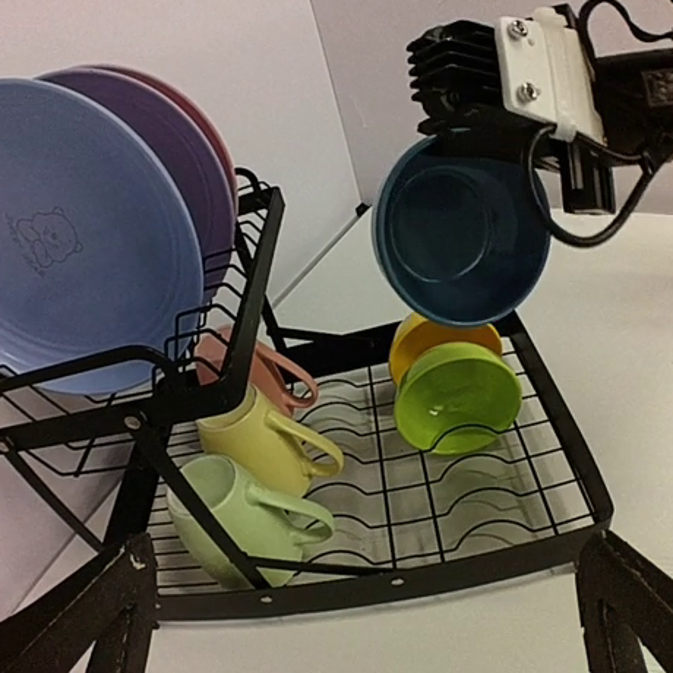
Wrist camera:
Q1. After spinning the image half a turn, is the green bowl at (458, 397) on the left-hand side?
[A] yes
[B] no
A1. A

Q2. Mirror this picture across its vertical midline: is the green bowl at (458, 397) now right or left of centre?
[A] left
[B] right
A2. A

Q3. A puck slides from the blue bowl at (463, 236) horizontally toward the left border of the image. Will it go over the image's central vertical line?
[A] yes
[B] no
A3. A

